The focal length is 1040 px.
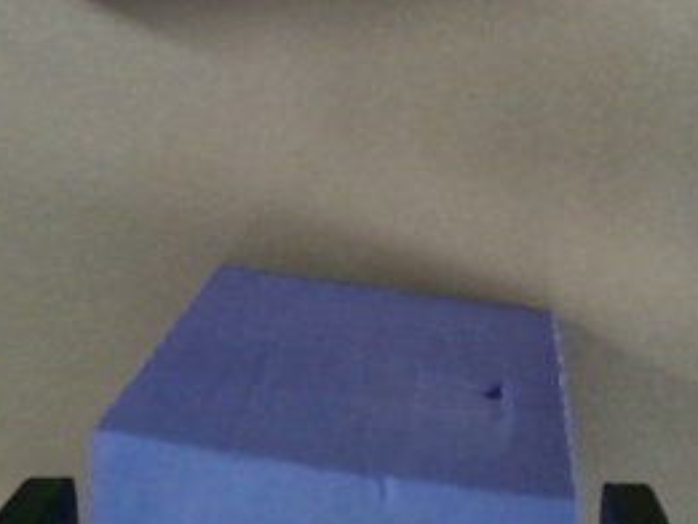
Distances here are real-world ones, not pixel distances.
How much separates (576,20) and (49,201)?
0.097m

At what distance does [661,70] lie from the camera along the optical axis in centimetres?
16.2

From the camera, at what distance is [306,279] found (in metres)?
0.185

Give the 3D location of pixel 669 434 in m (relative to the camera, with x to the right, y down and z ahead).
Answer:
(0.057, 0.030, 0.184)

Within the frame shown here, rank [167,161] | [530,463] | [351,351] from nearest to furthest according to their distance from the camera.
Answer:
[530,463] → [351,351] → [167,161]

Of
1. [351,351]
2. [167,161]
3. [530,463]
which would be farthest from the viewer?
[167,161]

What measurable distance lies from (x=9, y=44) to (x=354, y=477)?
100mm

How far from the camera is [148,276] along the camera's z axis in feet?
0.621

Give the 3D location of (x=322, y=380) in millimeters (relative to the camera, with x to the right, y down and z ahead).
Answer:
(-4, 17, 150)

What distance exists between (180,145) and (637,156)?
7.8 centimetres

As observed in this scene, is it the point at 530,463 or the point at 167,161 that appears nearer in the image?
the point at 530,463

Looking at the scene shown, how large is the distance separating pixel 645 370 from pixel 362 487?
0.238 feet

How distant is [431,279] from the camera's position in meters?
0.181

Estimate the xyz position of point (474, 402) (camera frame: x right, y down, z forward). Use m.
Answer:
(0.018, 0.019, 0.148)

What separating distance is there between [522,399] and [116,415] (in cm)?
5.6

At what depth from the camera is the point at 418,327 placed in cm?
16.9

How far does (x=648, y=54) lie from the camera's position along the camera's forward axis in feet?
0.531

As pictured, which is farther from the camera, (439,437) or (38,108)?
(38,108)

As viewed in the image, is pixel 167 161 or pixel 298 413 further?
pixel 167 161

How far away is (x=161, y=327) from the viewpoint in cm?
19.2

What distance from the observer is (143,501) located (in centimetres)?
13.3

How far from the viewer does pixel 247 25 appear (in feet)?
0.560
